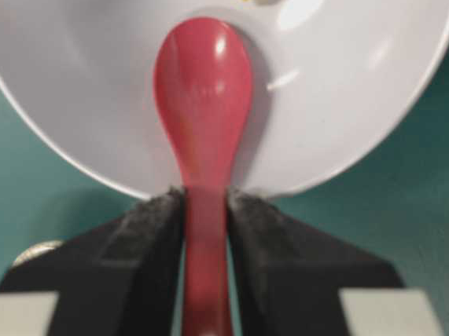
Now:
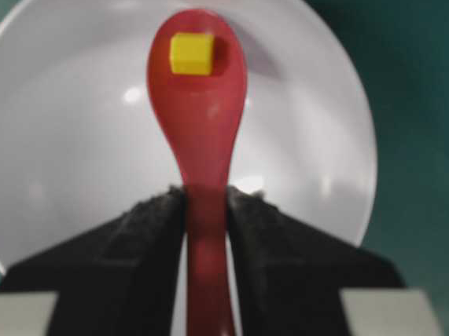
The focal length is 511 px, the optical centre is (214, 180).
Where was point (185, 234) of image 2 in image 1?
on the gripper
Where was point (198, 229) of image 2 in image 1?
moved
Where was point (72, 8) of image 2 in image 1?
out of view
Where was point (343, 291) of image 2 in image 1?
on the gripper
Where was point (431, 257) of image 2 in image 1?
out of view
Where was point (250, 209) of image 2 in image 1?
on the gripper
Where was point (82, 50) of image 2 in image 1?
out of view
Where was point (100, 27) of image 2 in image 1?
out of view
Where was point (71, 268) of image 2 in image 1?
on the gripper
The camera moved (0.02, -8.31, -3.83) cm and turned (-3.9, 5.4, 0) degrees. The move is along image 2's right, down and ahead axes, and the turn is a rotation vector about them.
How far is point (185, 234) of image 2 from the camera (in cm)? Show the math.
In image 1: it moves with the camera, so can't triangulate
Depth ≈ 13.8 cm
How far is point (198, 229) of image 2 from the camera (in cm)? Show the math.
In image 1: it moved, so can't triangulate
Depth ≈ 13.7 cm
